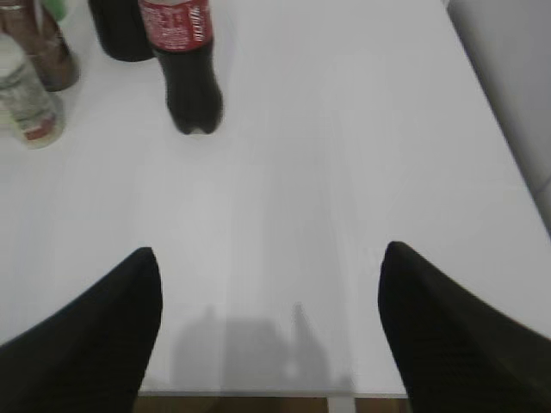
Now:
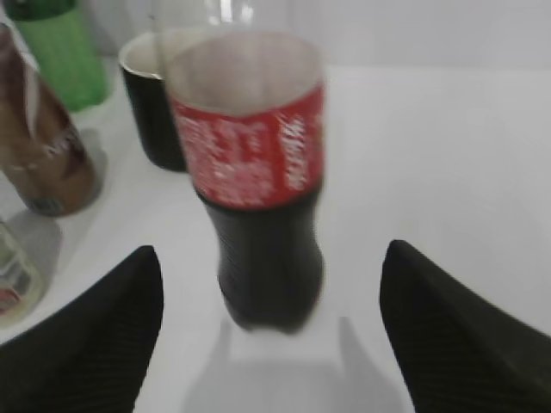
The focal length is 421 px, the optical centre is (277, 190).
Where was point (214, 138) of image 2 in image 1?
[161, 16]
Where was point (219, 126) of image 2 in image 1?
[163, 10]
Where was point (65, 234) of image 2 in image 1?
[64, 99]
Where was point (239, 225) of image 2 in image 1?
[176, 61]
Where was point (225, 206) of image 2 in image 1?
[168, 51]
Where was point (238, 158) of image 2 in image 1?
[172, 25]
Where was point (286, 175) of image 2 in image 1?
[194, 34]
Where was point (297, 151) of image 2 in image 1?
[198, 22]
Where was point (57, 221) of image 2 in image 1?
[56, 93]
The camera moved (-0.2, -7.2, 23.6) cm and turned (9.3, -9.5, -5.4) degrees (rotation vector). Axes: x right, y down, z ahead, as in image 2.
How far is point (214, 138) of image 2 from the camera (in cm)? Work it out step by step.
In image 1: (161, 16)
Lens distortion: small
With the camera's turn undone = (161, 16) rotated by (-9.3, 9.5, 5.4) degrees = (250, 89)
Parallax in y = 89 - 138 = -49 px
Pixels from centre = 89 - 190 = -101 px
Depth = (focal length * move down - pixels from centre * move ahead) / parallax = (421 * (-7.2) - (-101) * 23.6) / (-49) = (-3031.2 - (-2383.6)) / (-49) = -647.6 / (-49) = 13.2 cm
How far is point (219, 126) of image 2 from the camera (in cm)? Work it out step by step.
In image 1: (163, 10)
Lens distortion: small
With the camera's turn undone = (163, 10) rotated by (-9.3, 9.5, 5.4) degrees = (252, 84)
Parallax in y = 84 - 126 = -42 px
Pixels from centre = 84 - 190 = -106 px
Depth = (focal length * move down - pixels from centre * move ahead) / parallax = (421 * (-7.2) - (-106) * 23.6) / (-42) = (-3031.2 - (-2501.6)) / (-42) = -529.6 / (-42) = 12.6 cm
